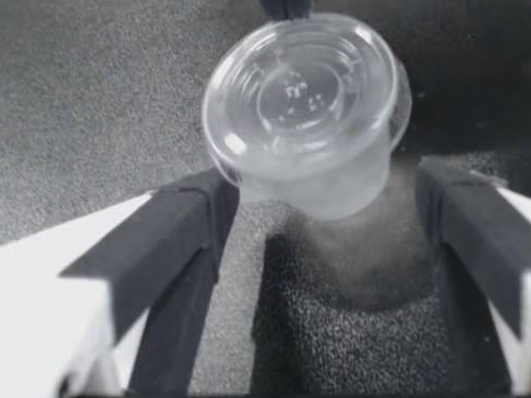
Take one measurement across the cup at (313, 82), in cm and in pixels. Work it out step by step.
Actual size: about 4.1 cm
Edges: (280, 200), (333, 13)
Apparent size = sqrt((333 - 280)^2 + (200 - 13)^2) = 194 px
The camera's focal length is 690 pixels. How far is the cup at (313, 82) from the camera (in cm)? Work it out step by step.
Depth = focal length * actual size / apparent size = 690 * 4.1 / 194 = 14.6 cm
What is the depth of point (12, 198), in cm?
20.1
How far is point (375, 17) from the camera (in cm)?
18.9
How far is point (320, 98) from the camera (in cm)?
13.7
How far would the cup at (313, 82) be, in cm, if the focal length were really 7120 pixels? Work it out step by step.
Depth = focal length * actual size / apparent size = 7120 * 4.1 / 194 = 150.5 cm
